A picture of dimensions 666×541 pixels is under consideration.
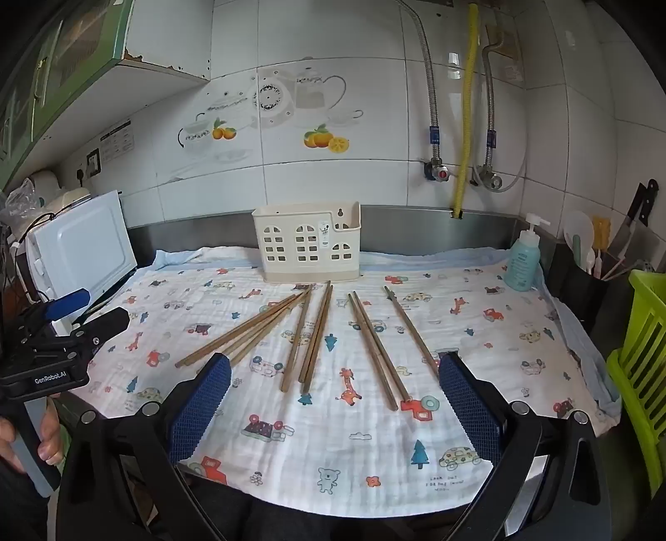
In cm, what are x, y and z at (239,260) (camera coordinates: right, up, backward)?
(-22.3, 5.4, -58.5)

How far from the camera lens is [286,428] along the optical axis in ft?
0.773

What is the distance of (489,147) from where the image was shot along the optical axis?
0.429 metres

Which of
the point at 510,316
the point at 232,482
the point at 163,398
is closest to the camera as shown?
the point at 232,482

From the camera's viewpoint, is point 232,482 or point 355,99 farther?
point 355,99

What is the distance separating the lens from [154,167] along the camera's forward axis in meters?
0.530

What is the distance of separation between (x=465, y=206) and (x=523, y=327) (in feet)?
1.091

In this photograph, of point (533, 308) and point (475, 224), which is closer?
point (533, 308)

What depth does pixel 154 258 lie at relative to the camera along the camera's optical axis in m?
0.647

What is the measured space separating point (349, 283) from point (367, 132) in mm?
331

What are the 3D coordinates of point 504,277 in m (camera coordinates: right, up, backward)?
(0.378, 0.013, -0.471)

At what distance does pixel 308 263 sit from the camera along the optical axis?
476mm

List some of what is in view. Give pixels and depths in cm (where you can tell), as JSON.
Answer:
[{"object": "green rack", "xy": [642, 366]}, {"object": "white appliance", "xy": [81, 246]}, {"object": "teal pump bottle", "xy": [522, 259], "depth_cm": 40.9}]

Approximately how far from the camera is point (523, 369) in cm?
26.6

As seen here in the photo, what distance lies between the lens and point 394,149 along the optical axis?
0.498 m

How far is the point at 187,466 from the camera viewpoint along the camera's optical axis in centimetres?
18.0

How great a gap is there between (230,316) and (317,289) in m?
0.164

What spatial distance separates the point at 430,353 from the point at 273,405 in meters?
0.211
